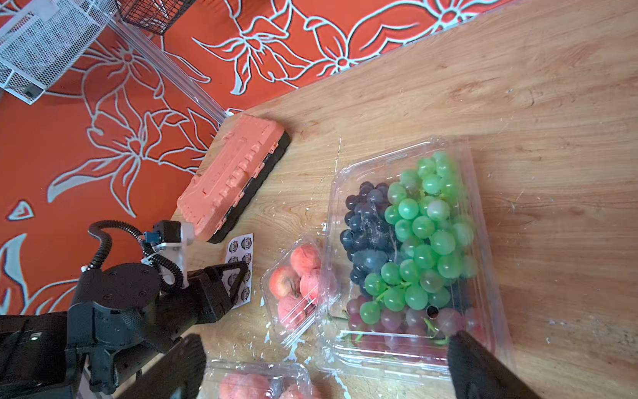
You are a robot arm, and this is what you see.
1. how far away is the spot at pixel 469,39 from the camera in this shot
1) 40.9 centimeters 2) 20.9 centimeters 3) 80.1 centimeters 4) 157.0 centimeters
1
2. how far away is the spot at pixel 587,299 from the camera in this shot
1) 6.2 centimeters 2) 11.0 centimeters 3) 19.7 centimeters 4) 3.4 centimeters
3
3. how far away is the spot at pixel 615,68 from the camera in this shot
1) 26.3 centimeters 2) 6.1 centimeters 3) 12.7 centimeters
1
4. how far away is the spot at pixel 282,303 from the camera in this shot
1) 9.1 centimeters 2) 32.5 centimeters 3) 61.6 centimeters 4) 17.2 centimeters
2
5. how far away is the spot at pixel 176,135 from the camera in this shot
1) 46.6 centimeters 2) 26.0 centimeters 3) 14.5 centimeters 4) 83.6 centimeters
4
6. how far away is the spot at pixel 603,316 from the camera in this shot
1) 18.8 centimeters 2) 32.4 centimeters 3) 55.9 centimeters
1
